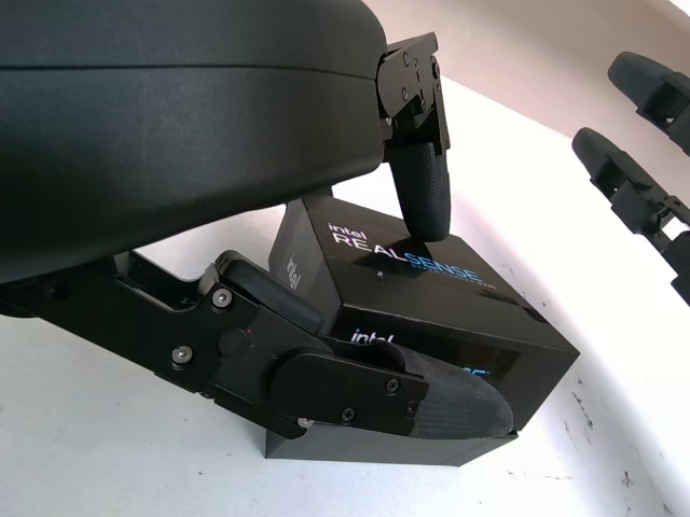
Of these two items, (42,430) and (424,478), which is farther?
(424,478)

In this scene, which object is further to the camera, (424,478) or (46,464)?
(424,478)

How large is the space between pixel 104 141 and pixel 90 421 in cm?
12.4

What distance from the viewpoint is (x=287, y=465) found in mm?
155

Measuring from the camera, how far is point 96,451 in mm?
132

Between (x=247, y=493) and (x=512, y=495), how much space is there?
0.126 m

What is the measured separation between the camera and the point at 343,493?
0.516 feet

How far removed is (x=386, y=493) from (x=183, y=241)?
14.1 cm

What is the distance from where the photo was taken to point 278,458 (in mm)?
155

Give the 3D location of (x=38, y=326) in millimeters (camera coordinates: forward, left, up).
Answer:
(149, 109, -26)

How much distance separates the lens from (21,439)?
0.125 metres

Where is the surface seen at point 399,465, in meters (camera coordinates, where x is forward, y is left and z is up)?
(0.176, -0.023, -0.088)

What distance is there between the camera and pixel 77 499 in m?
0.121

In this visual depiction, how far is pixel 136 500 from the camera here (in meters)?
0.127

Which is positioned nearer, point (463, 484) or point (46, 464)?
point (46, 464)

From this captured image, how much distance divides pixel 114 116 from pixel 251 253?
0.563ft

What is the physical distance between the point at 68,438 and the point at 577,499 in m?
0.230

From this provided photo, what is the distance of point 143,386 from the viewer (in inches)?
5.97

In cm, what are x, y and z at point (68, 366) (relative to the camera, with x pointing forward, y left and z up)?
(14.5, 9.5, -3.9)

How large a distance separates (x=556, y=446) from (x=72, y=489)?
22.8 centimetres

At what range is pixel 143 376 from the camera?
0.505 feet
